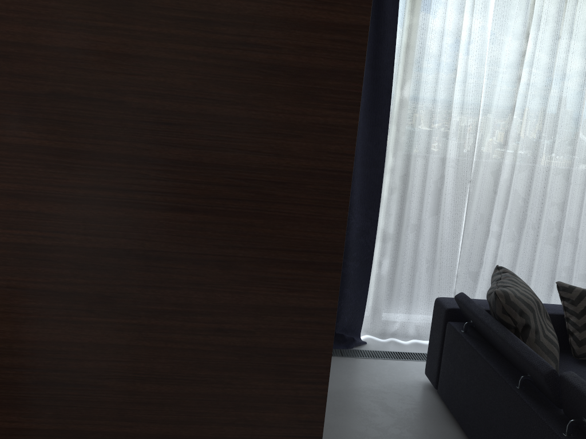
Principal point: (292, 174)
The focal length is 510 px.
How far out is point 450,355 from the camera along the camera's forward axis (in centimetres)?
260

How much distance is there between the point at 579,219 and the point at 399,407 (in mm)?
1824

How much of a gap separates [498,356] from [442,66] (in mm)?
1775

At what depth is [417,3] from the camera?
10.3 feet

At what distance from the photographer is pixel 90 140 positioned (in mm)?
1403

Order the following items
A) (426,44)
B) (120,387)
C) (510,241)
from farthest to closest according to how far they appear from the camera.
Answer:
1. (510,241)
2. (426,44)
3. (120,387)

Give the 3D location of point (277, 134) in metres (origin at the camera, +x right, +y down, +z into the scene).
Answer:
(-0.05, -0.12, 1.45)

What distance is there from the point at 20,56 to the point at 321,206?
92 cm

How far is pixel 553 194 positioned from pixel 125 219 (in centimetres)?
297

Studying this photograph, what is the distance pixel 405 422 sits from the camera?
2475 millimetres

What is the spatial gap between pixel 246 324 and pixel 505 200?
240cm

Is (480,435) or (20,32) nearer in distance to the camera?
(20,32)

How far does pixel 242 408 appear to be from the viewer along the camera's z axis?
1542 millimetres

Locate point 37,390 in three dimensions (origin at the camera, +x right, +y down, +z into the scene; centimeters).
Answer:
(-75, 63, 148)

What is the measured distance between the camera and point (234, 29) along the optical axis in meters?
1.40

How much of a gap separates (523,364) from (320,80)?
1453 millimetres

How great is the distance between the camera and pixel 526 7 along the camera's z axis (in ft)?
10.3

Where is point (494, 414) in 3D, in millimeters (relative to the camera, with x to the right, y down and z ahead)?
(852, 1017, 2142)

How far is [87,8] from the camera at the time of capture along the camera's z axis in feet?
4.46

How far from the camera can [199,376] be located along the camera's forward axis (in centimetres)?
152

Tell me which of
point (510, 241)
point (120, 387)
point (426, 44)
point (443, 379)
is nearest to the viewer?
point (120, 387)

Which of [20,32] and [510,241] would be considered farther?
[510,241]

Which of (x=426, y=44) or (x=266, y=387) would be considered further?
(x=426, y=44)
